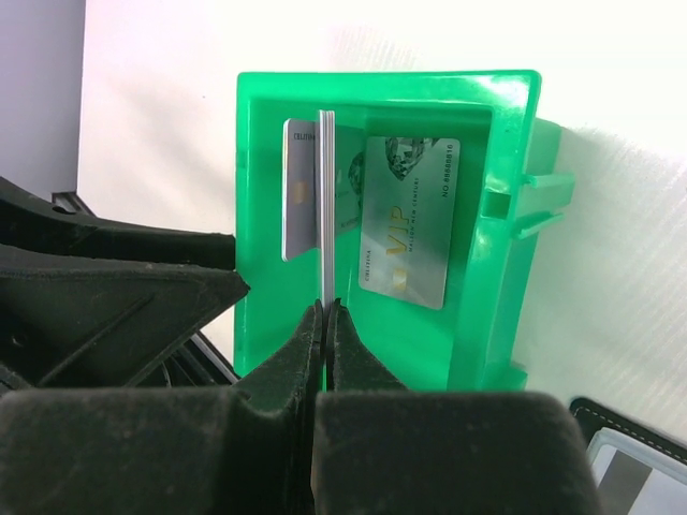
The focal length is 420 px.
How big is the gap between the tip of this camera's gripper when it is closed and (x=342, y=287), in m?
0.101

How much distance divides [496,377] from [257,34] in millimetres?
245

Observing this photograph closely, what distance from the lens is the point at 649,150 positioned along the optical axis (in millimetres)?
154

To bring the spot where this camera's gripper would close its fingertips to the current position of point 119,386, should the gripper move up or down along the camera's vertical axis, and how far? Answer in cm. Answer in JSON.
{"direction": "down", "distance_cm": 3.1}

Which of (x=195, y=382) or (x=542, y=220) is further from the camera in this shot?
(x=195, y=382)

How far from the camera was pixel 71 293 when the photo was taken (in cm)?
14.8

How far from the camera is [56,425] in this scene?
32 millimetres

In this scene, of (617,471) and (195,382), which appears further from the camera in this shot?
(195,382)

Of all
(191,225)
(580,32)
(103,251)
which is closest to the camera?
(580,32)

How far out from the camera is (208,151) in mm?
321

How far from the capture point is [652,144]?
154 mm

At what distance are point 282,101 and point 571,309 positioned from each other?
153 millimetres

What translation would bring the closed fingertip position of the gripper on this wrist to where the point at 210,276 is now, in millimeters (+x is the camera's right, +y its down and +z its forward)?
(-49, -13, 21)

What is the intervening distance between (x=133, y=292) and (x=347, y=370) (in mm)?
108

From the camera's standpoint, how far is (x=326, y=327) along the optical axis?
12.2 centimetres

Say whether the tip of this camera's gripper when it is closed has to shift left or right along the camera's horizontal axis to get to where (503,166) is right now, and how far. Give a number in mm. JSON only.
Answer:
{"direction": "right", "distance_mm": 50}

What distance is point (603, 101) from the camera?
16.0cm

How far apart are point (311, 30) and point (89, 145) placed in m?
0.332

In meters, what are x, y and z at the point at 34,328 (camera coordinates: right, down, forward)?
(-0.109, 0.024, 0.146)

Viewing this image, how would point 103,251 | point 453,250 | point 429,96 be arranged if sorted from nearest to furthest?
point 429,96
point 103,251
point 453,250

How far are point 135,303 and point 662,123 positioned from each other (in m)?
0.206

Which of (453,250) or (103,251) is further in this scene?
(453,250)

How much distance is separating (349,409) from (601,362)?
0.599ft

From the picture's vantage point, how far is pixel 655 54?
14.9 cm

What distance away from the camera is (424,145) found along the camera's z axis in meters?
0.209

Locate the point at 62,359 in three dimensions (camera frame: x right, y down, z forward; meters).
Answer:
(-0.104, 0.037, 0.152)

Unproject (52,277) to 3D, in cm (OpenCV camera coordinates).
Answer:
(-10.1, 0.6, 14.4)
